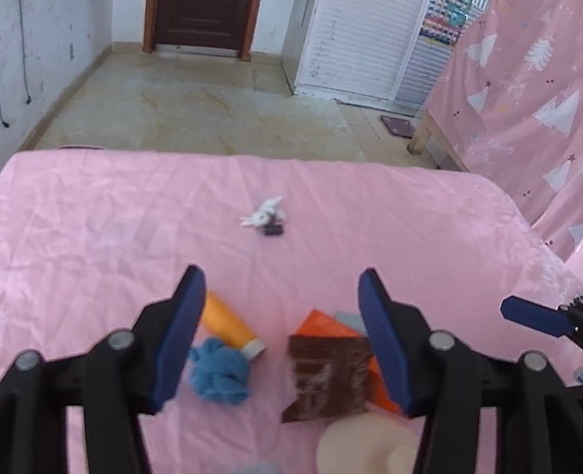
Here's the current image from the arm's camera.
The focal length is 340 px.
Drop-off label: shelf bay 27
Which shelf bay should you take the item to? Shelf bay 27
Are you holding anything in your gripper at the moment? No, the gripper's fingers are open and nothing is held between them.
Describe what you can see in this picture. Several small items, including a brown wrapper, a crumpled blue thing and an orange stick-like object, lie on a pink-covered surface in a room with a tiled floor.
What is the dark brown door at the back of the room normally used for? It is used for going in and out of the room and for closing it off.
What's the spatial distance between the pink-covered counter located at (113, 234) and the fluffy blue ball located at (219, 371)? A rough figure will do. 13 cm.
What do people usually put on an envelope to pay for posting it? A postage stamp
What is the distance between the camera and the crinkly brown wrapper located at (325, 378)? A rough figure will do. 15 cm.
Depth to the spot at pixel (48, 139), please. A rough figure will do. 130 cm.
